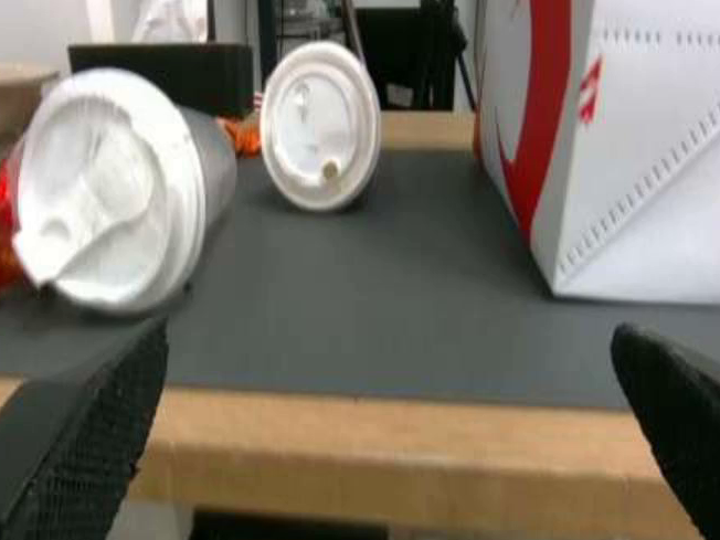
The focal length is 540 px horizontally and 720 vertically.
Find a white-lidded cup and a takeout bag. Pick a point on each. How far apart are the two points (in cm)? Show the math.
White-lidded cup: pixel (320, 114), depth: about 38.5 cm
Takeout bag: pixel (674, 136), depth: about 24.6 cm
Difference in the image plane: about 17.6 cm
Depth difference = 38.5 - 24.6 = 13.9 cm
Total distance = sqrt(difference in the image plane^2 + depth difference^2) = sqrt(17.6^2 + 13.9^2) = 22.4 cm
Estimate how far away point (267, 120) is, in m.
0.40
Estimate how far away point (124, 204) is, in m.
0.25
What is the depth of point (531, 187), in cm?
30.5
